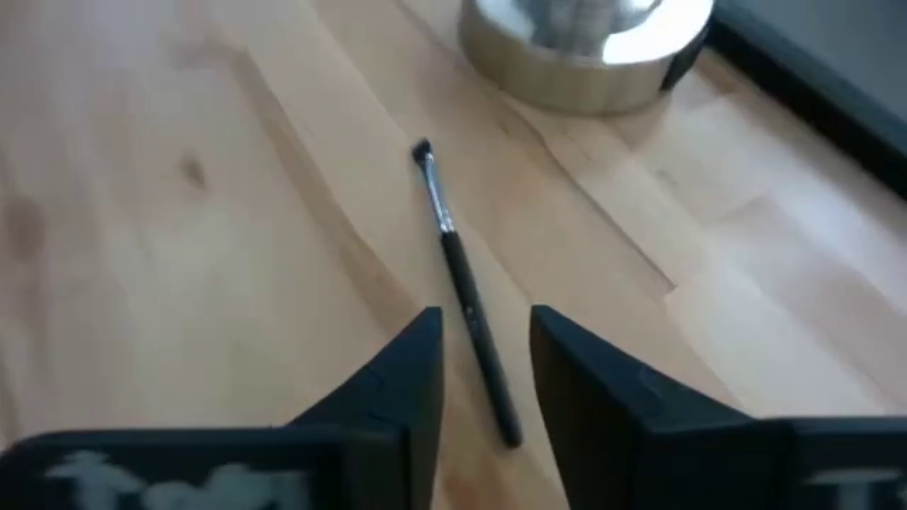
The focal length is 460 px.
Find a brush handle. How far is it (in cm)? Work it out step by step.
Location: (461, 274)
Edges: (449, 232), (515, 446)
Size in the image = sqrt((515 - 449)**2 + (446 - 232)**2) = 224 px
Actual size ~ 8.4 cm
Depth = focal length * actual size / size in the image = 460 * 8.4 / 224 = 17.2 cm
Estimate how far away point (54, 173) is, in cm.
19.9
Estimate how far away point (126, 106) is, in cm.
21.9
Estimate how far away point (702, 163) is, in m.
0.223
